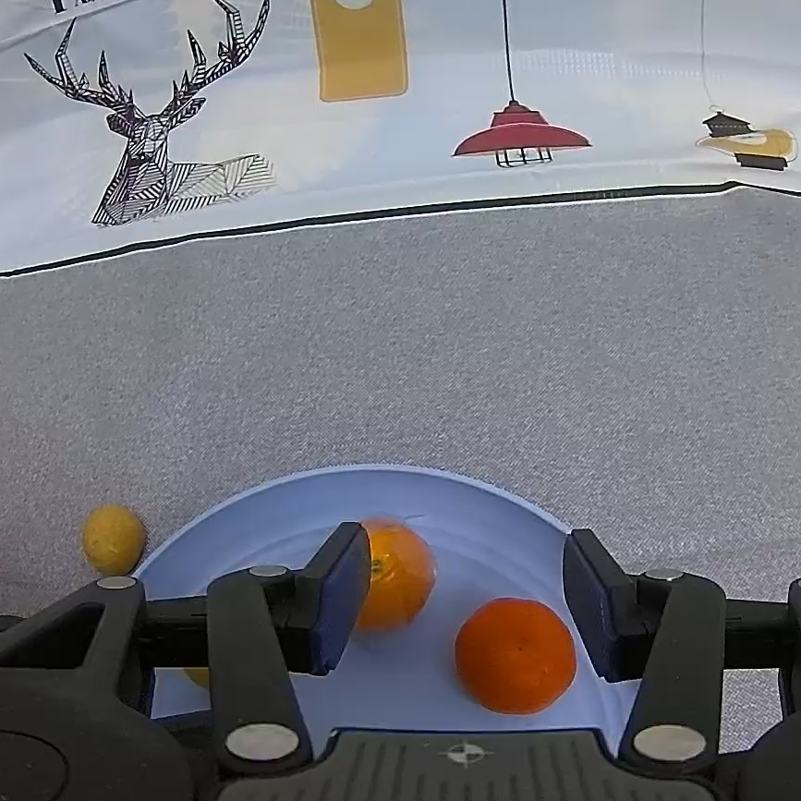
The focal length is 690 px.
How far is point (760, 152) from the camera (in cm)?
35.8
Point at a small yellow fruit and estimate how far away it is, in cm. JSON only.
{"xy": [112, 538], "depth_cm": 23.9}
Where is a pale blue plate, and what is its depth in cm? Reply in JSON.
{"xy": [491, 542], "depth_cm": 23.5}
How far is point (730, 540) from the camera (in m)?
0.24
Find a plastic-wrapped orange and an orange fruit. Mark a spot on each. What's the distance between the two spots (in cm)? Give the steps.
Plastic-wrapped orange: at (405, 571), depth ≈ 20.7 cm
Orange fruit: at (512, 650), depth ≈ 19.7 cm
Offset across the image ≈ 4.0 cm
Depth offset = 20.7 - 19.7 = 1.0 cm
Straight-line distance = √(offset across the image² + depth offset²) = √(4.0² + 1.0²) = 4.1 cm
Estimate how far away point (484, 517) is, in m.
0.24
